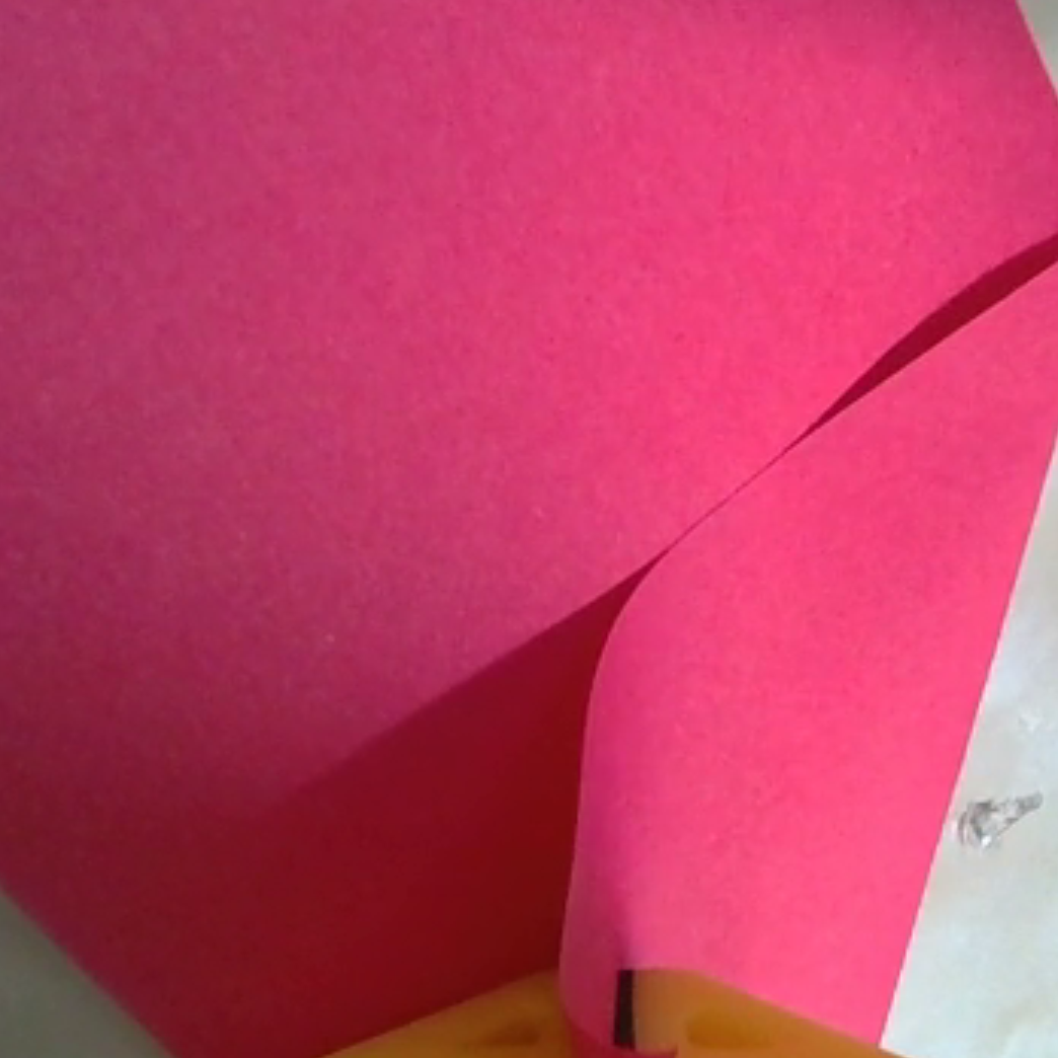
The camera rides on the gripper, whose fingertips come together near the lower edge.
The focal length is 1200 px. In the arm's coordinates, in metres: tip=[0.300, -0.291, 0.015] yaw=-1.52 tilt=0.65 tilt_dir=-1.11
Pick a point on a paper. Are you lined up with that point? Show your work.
Paper: pixel (232, 284)
Spot straight below the gripper: (605, 1018)
Gap right in the picture ≈ -0.026 m
Gap up in the picture ≈ 0.055 m
Picture right, in the arm's axes = (cos(yaw), sin(yaw)) = (cos(-1.52), sin(-1.52)) = (0.051, -0.999)
Picture up, in the arm's axes = (-sin(yaw), cos(yaw)) = (0.999, 0.051)
Move = gap right × picture right + gap up × picture up = -0.026 × (0.051, -0.999) + 0.055 × (0.999, 0.051) = (0.054, 0.029) m
Goal = tip + move = (0.300, -0.291) + (0.054, 0.029) = (0.354, -0.262) m
Distance to move = √(0.054² + 0.029²) = 0.061 m
Lined up (within 0.02 m)? 0.061 ≥ 0.02, so no
